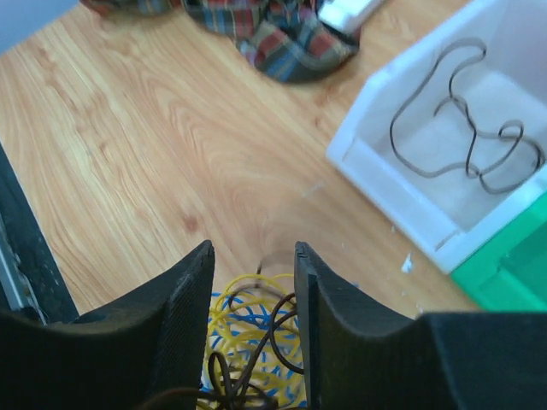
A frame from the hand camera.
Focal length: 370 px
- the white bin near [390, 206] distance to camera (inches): 9.9
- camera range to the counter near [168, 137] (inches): 13.7
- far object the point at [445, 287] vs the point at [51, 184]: point at [51, 184]
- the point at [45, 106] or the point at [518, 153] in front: point at [518, 153]
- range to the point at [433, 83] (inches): 11.1
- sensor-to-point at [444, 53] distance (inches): 10.1
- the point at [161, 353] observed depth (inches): 2.9
